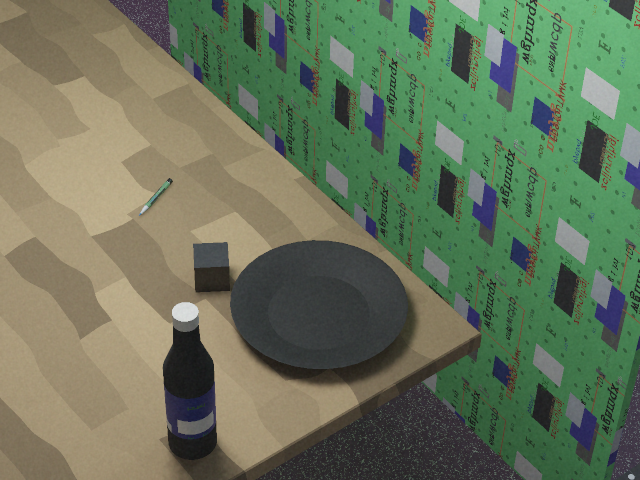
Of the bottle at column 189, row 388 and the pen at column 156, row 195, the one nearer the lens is the bottle.
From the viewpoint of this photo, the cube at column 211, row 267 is 2.01 m away.
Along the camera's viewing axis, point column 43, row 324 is 2.00 m out.
